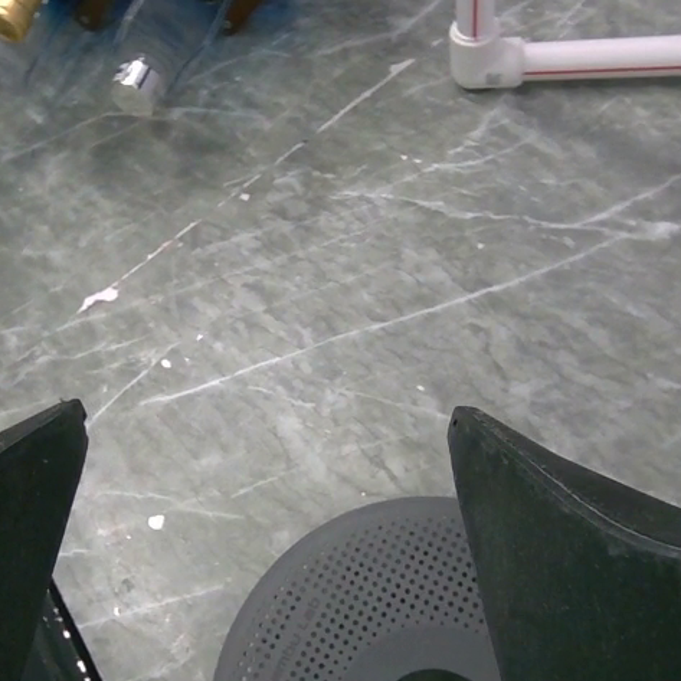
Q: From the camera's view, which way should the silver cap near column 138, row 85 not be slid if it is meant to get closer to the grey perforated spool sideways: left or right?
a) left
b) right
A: a
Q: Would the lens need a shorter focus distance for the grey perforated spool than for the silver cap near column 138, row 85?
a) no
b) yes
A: b
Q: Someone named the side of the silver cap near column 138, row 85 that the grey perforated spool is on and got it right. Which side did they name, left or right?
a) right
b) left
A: a
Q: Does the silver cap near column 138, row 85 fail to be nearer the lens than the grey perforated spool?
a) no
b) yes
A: b
